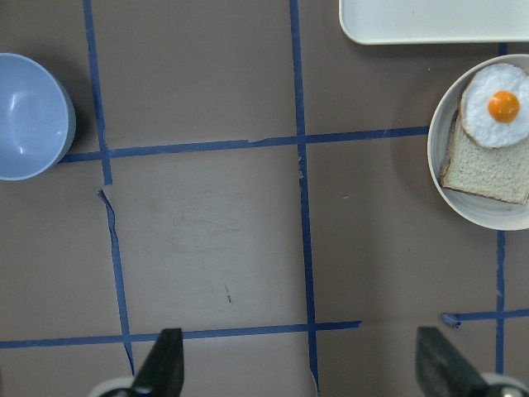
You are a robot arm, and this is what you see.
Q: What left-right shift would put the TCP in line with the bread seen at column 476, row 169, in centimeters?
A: 22.6 to the right
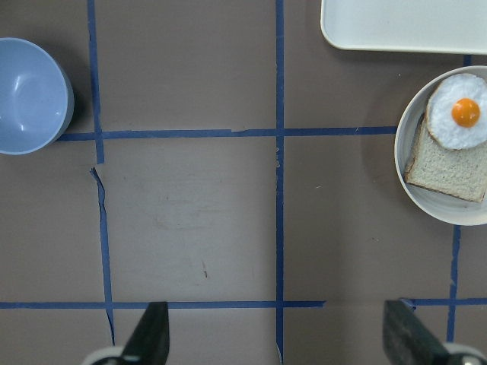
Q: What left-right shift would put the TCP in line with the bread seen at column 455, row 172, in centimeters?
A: 25.1 to the right
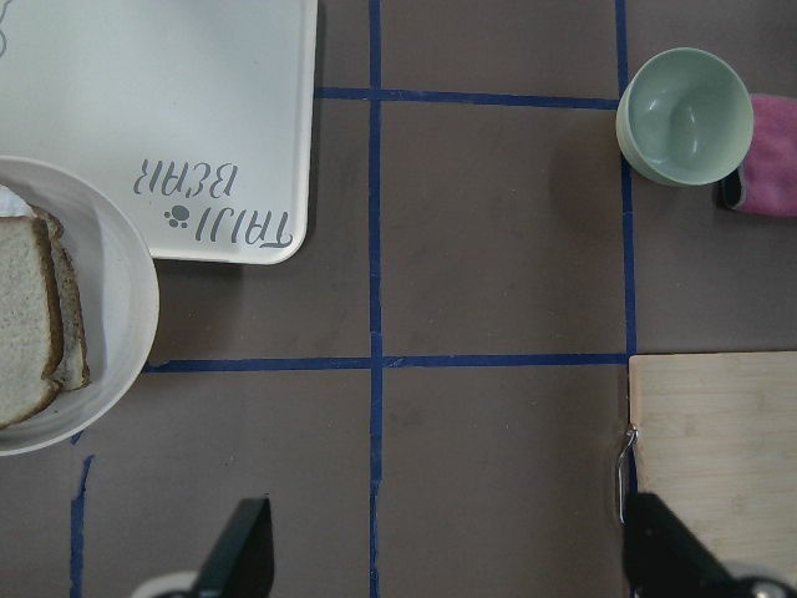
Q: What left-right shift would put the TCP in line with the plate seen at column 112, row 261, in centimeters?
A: 23.3 to the left
